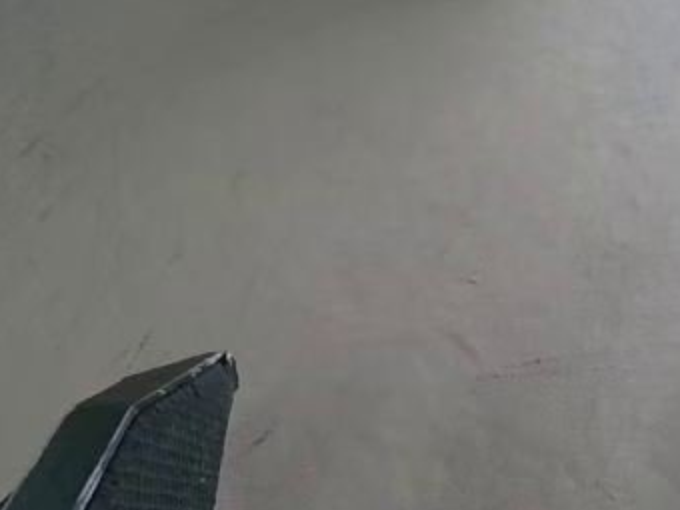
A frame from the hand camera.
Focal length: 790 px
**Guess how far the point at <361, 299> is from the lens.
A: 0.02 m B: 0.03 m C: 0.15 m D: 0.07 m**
C

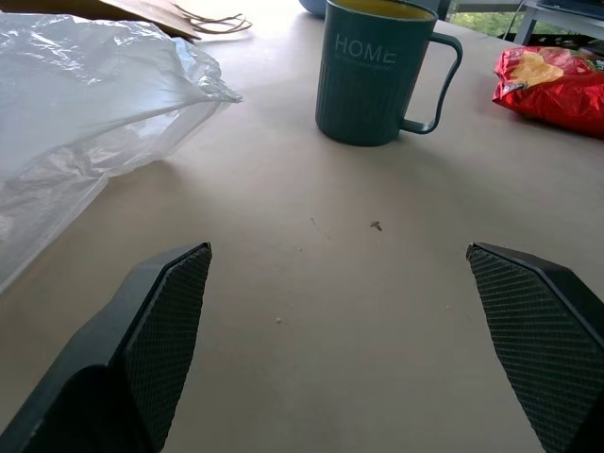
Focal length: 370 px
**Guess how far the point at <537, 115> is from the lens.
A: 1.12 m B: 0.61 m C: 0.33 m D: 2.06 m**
C

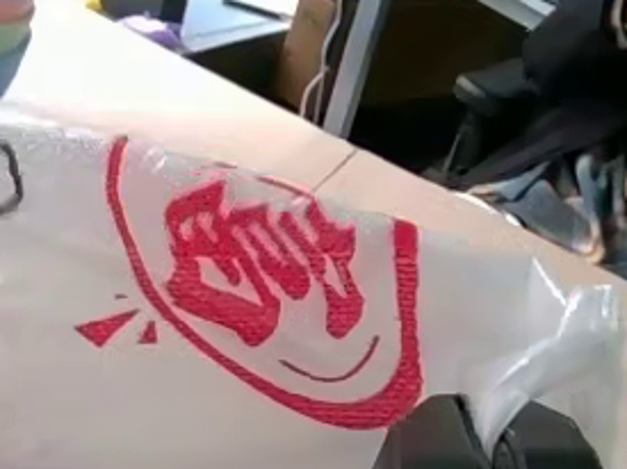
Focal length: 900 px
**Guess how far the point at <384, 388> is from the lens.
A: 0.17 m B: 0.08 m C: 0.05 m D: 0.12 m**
D

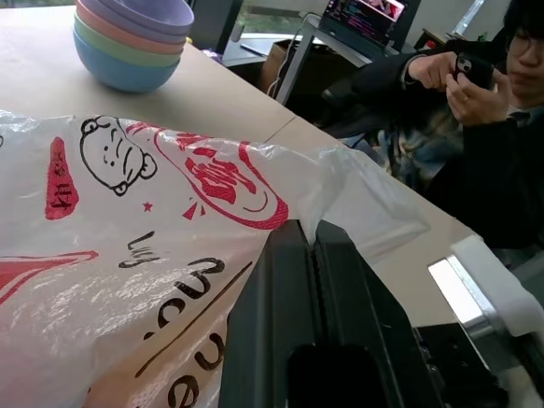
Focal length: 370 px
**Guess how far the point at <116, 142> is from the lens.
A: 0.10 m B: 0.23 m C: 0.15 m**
C

